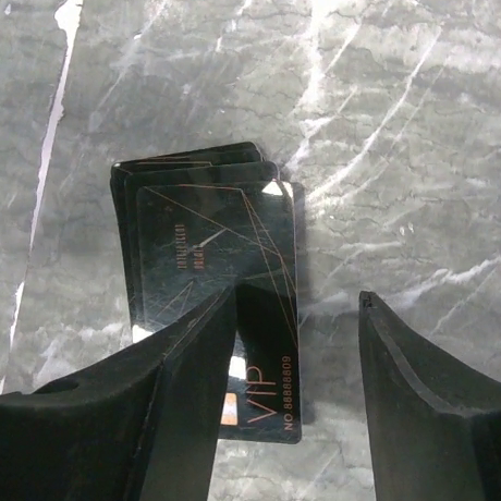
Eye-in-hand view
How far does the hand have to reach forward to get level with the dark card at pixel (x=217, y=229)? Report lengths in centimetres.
About 2.1 centimetres, forward only.
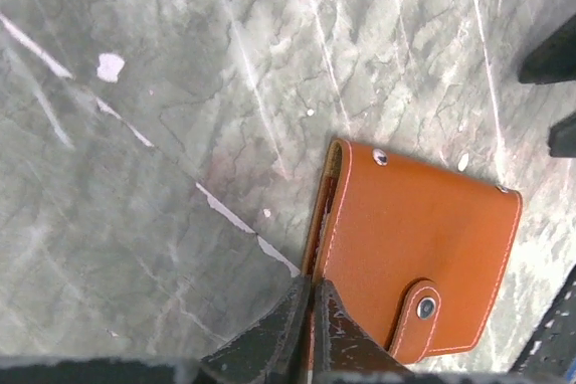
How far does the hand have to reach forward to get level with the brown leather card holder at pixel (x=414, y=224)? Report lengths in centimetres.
About 2.8 centimetres, forward only.
